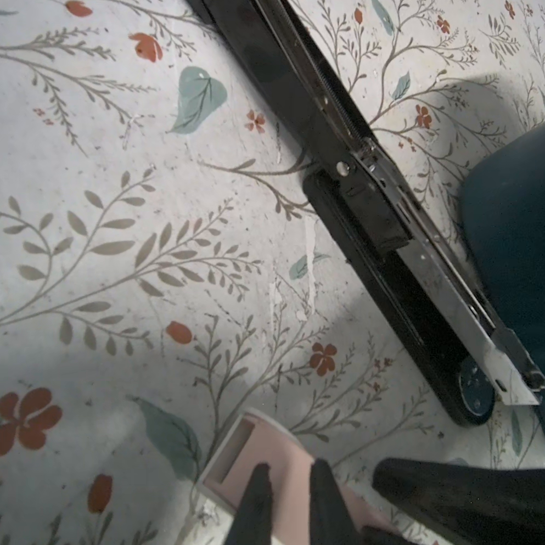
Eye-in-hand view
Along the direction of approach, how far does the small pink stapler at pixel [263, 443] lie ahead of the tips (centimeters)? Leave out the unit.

1.7

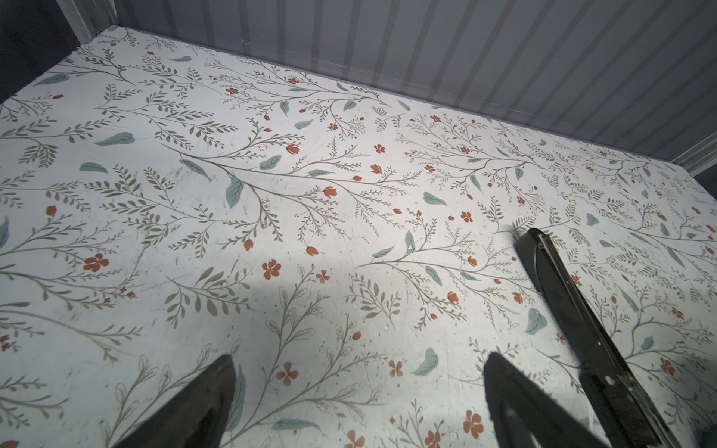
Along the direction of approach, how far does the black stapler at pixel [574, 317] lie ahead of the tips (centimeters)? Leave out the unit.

11.7

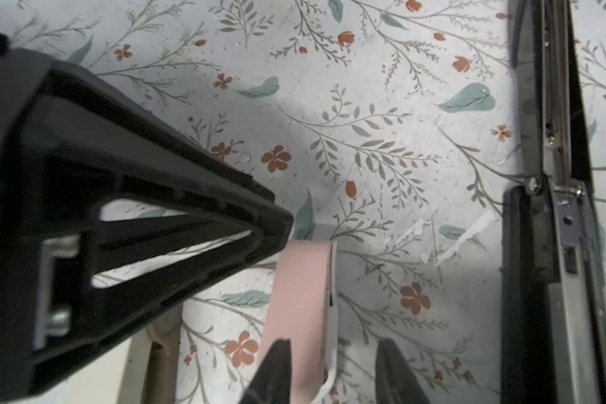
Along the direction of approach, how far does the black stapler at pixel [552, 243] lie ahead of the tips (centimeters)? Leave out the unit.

4.6

